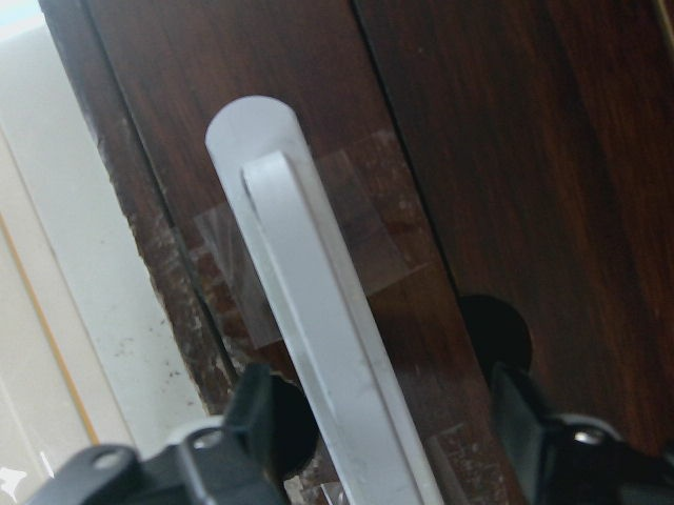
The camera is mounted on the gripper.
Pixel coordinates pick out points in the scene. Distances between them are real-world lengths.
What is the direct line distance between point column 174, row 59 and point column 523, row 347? 15.1 centimetres.
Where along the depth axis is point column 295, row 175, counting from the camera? 13.5 centimetres.
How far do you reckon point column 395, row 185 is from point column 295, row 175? 4.3 centimetres.
